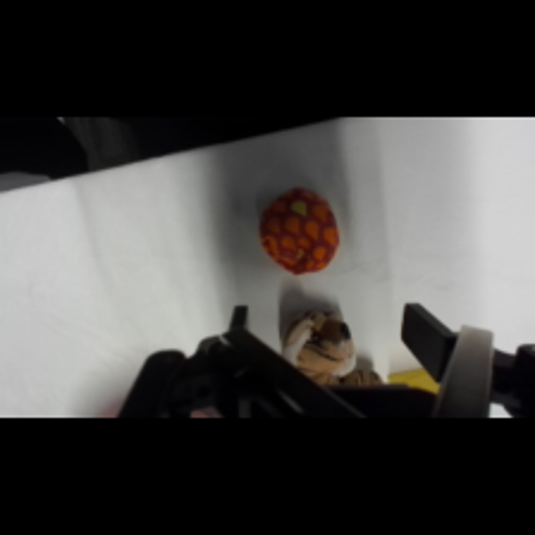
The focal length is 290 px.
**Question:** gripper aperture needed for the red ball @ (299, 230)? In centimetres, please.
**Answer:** 6.0 cm

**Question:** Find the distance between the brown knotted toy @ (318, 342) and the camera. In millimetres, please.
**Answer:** 230 mm

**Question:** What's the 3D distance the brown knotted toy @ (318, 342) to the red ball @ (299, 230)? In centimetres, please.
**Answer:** 9.0 cm

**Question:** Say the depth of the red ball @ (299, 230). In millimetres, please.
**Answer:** 218 mm

